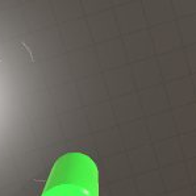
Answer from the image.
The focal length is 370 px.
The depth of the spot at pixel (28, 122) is 254 millimetres.
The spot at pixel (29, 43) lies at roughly 249 millimetres from the camera.
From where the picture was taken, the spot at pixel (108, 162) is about 258 millimetres away.
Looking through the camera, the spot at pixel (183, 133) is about 256 millimetres away.
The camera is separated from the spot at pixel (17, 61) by 250 millimetres.
